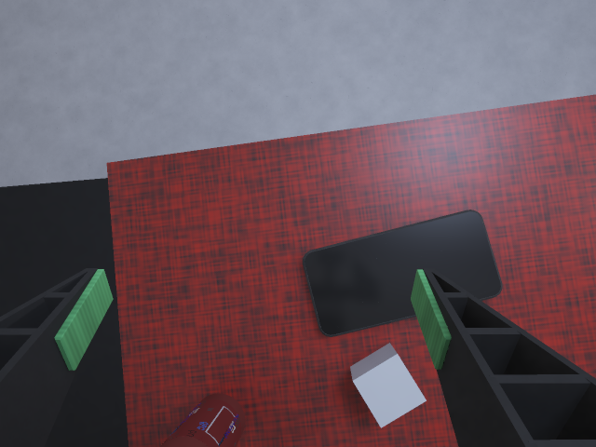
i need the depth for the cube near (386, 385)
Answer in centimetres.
In this image, the depth of the cube near (386, 385) is roughly 30.4 cm.
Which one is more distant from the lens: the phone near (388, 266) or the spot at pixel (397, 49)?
Between the phone near (388, 266) and the spot at pixel (397, 49), the more distant from the lens is the spot at pixel (397, 49).
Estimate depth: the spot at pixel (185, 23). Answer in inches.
Along the camera's viewing axis, the spot at pixel (185, 23) is 43.5 in out.
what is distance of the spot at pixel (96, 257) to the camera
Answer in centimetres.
The camera is separated from the spot at pixel (96, 257) by 37.1 cm.
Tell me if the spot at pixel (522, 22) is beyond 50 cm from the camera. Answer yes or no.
yes
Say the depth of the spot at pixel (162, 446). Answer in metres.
Along the camera's viewing axis, the spot at pixel (162, 446) is 0.261 m out.
